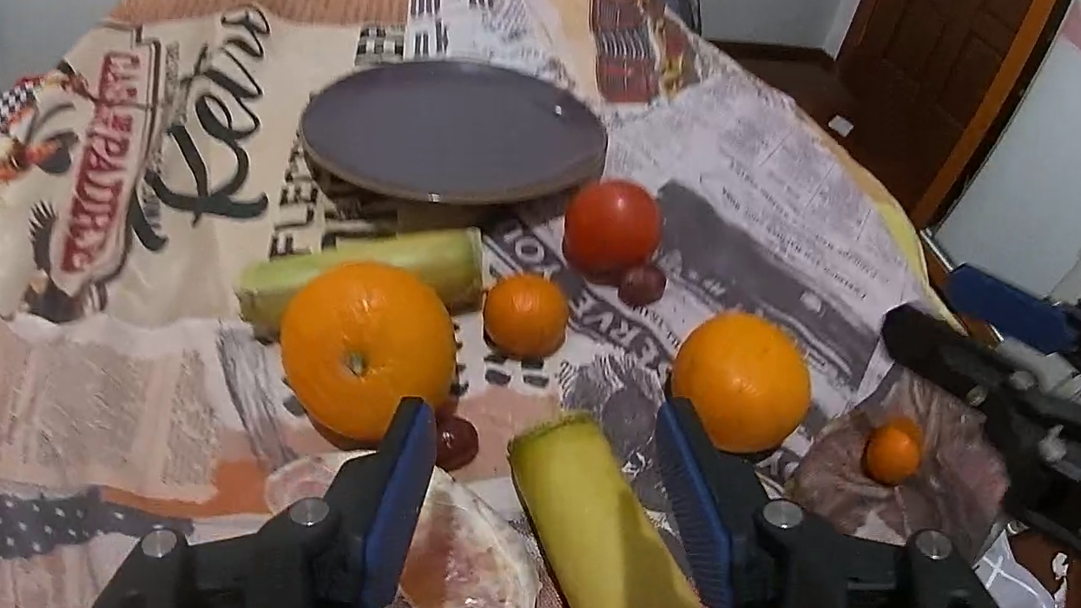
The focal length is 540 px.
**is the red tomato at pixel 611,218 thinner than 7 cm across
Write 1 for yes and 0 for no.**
1

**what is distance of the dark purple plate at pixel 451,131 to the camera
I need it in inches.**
13 in

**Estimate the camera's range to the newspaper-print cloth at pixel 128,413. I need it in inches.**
7 in

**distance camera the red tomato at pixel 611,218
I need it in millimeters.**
259 mm

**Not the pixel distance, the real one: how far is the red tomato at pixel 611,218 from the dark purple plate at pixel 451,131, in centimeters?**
14 cm

